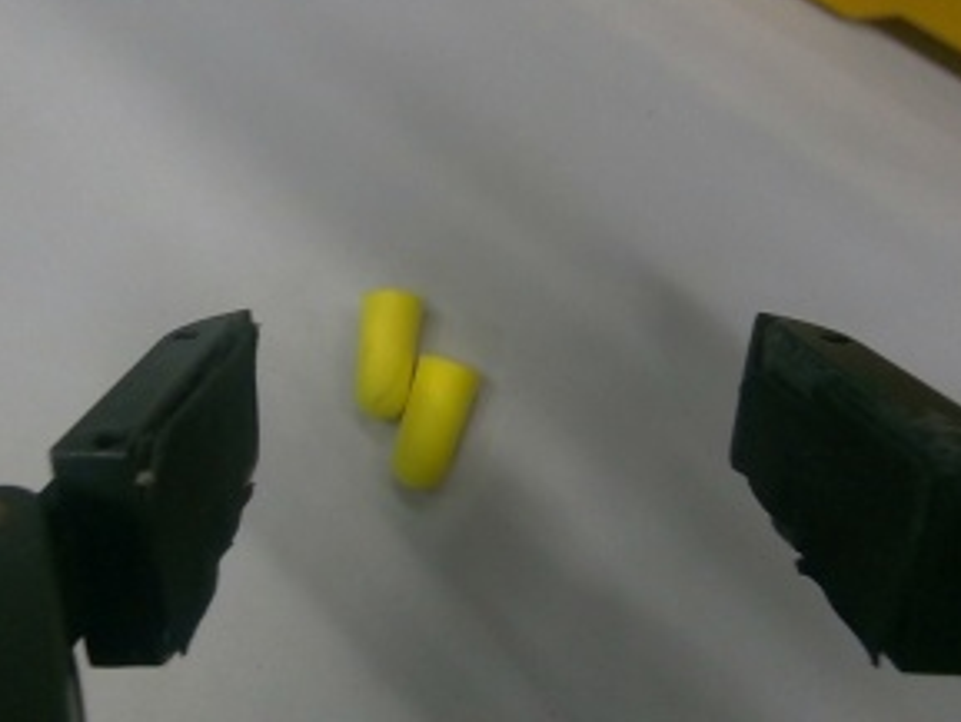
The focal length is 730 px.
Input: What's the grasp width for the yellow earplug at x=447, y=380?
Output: 0.011 meters
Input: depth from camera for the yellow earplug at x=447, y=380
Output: 0.136 meters
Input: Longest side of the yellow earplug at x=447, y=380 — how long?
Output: 0.024 meters
